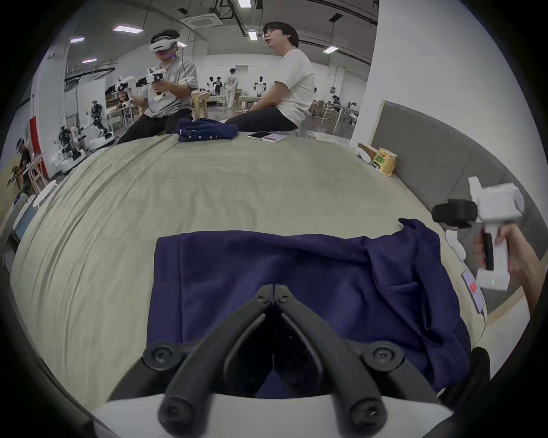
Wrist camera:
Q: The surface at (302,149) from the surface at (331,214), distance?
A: Approximately 43.1 centimeters.
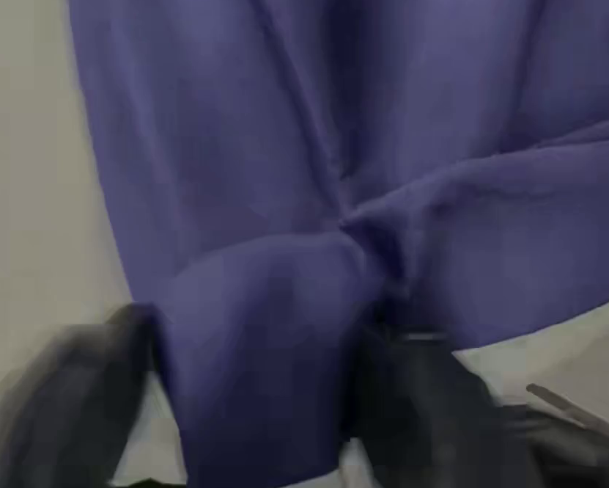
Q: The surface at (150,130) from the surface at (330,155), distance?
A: Approximately 7.1 centimeters.
